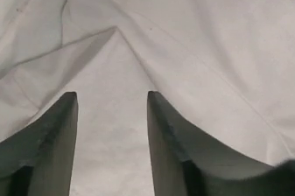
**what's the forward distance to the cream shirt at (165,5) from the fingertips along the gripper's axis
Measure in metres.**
0.084 m

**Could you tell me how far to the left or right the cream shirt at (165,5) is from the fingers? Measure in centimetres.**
3.4 cm to the right

